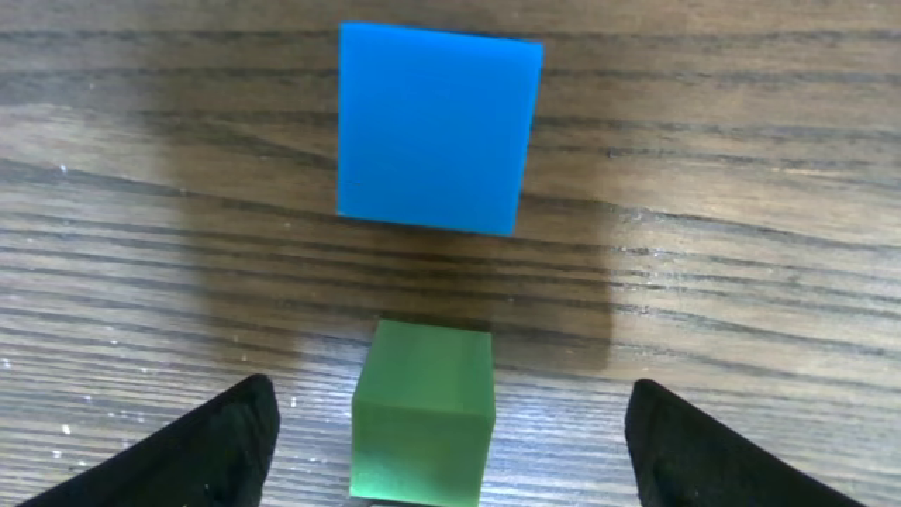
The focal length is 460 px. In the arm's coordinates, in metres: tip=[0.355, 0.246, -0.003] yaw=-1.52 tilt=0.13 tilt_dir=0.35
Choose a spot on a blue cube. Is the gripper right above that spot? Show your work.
Blue cube: pixel (439, 127)
Where the gripper would land: (449, 399)
Gap right in the picture ~ -0.001 m
Gap up in the picture ~ 0.059 m
Picture right, in the arm's axes = (cos(yaw), sin(yaw)) = (cos(-1.52), sin(-1.52)) = (0.051, -0.999)
Picture up, in the arm's axes = (-sin(yaw), cos(yaw)) = (0.999, 0.051)
Move = gap right * picture right + gap up * picture up = -0.001 * (0.051, -0.999) + 0.059 * (0.999, 0.051) = (0.059, 0.004) m
New position = tip + move = (0.355, 0.246) + (0.059, 0.004) = (0.414, 0.250) m
Distance to move = sqrt(0.059**2 + 0.004**2) = 0.059 m
Lined up (within 0.02 m)? 0.059 >= 0.02, so no
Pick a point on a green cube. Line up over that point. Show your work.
Green cube: pixel (421, 409)
Where the gripper would land: (449, 399)
Gap right in the picture ~ -0.004 m
Gap up in the picture ~ 0.010 m, ignoring height (the point only appears below the landing spot because of the viewpoint)
Picture right, in the arm's axes = (cos(yaw), sin(yaw)) = (cos(-1.52), sin(-1.52)) = (0.051, -0.999)
Picture up, in the arm's axes = (-sin(yaw), cos(yaw)) = (0.999, 0.051)
Move = gap right * picture right + gap up * picture up = -0.004 * (0.051, -0.999) + 0.010 * (0.999, 0.051) = (0.010, 0.005) m
New position = tip + move = (0.355, 0.246) + (0.010, 0.005) = (0.365, 0.251) m
Distance to move = sqrt(0.010**2 + 0.005**2) = 0.011 m
Lined up before the move (within 0.02 m)? 0.011 < 0.02, so yes
